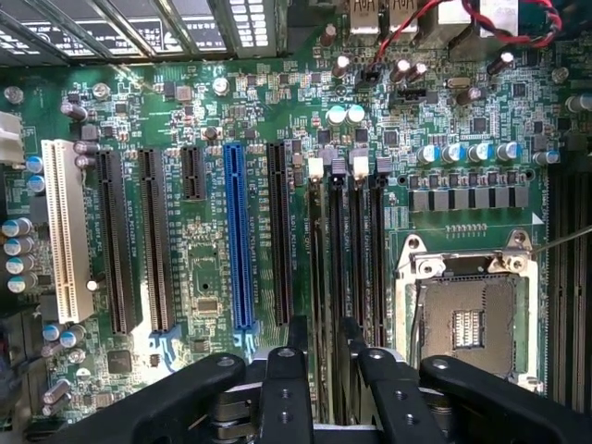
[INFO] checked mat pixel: no checked mat visible
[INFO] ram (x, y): (319, 268)
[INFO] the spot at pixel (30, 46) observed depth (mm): 157
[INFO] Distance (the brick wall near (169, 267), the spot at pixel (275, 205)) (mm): brick wall not visible
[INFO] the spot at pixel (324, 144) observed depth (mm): 183
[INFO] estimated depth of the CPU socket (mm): 190
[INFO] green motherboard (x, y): (212, 268)
